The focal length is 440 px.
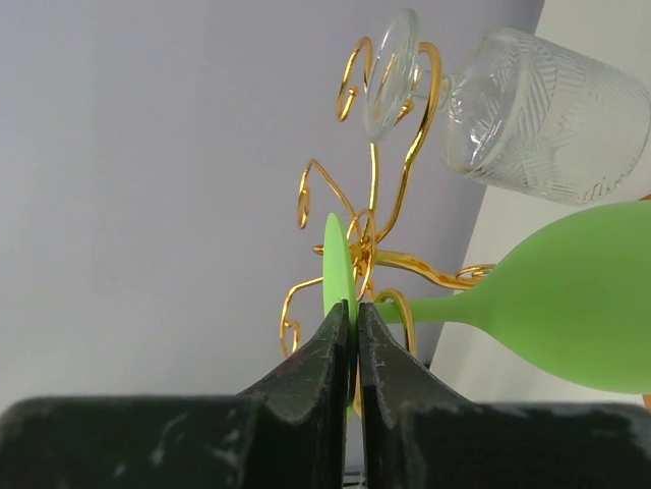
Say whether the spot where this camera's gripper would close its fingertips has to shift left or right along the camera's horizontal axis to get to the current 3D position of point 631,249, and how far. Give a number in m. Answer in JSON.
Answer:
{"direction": "right", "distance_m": 0.095}

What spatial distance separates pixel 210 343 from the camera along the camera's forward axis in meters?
0.788

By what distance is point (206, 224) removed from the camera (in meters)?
0.707

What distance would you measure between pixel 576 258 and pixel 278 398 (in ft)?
0.402

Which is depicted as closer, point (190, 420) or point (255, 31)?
point (190, 420)

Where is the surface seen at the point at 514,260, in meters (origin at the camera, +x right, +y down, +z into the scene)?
(0.069, 0.006, 0.156)

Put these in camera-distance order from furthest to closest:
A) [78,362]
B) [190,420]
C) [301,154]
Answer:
1. [78,362]
2. [301,154]
3. [190,420]

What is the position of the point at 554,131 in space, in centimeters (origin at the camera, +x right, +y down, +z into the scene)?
(10.4, -5.1, 18.9)

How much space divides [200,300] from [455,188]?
18.60 inches

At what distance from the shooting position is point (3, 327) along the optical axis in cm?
71.8

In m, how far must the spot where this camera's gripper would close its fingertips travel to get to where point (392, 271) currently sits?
0.656

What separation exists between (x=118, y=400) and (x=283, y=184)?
0.677m

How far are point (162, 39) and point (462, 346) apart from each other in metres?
0.635

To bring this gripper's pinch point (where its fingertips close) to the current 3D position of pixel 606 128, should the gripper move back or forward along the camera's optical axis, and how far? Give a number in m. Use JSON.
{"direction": "forward", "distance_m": 0.045}

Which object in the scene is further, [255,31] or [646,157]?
[255,31]

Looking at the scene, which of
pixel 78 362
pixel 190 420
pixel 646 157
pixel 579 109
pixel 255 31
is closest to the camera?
pixel 190 420

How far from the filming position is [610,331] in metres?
0.139

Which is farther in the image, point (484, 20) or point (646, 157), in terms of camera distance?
point (484, 20)

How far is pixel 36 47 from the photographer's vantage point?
586mm

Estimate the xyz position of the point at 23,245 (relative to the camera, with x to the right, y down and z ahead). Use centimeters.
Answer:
(-43.5, 0.1, 67.6)

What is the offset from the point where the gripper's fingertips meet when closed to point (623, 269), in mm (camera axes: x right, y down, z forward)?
(91, -13, -9)

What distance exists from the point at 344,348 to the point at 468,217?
28.72 inches

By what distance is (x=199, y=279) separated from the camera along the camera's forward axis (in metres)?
0.740

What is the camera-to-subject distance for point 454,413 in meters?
0.033

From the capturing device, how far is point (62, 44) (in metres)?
0.589

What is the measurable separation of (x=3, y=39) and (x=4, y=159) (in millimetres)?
151

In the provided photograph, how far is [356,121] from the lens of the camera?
0.684m
